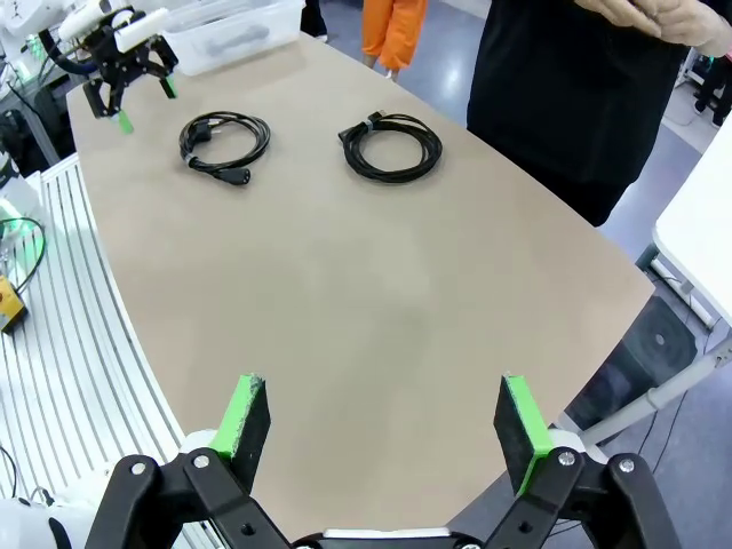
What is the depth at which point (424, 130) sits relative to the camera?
0.631 metres

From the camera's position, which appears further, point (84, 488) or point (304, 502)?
point (84, 488)

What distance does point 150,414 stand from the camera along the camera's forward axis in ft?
1.710

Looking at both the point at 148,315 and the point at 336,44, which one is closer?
the point at 148,315

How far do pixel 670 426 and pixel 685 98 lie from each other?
3442mm

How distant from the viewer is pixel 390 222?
0.539m

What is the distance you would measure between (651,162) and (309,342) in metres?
2.683

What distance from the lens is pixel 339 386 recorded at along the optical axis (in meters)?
0.415

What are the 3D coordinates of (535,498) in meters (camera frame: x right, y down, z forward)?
(0.036, 0.046, 0.076)

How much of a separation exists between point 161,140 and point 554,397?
2.378 ft

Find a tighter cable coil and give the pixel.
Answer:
(391, 174)

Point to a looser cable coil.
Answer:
(185, 148)

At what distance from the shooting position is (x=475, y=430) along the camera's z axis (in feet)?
1.283

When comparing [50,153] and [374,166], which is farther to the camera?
[50,153]

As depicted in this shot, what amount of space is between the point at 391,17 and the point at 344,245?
172.2 cm

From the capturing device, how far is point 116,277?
1.569ft

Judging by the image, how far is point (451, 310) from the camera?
18.42 inches

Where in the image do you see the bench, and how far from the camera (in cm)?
(344, 321), 45.6 cm

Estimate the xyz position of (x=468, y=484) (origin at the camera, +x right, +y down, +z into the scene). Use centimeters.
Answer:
(9.7, 19.5, 36.1)

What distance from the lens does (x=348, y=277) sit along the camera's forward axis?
0.488 metres
